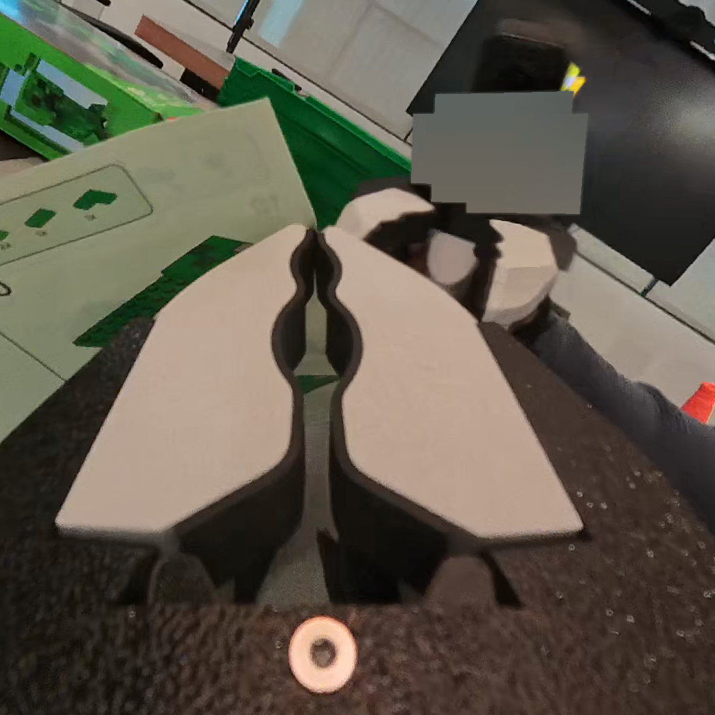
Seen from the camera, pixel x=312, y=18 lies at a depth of 370.4 cm.
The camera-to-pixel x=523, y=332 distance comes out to 32.6 cm.
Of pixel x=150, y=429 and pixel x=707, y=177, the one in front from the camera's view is pixel x=150, y=429.
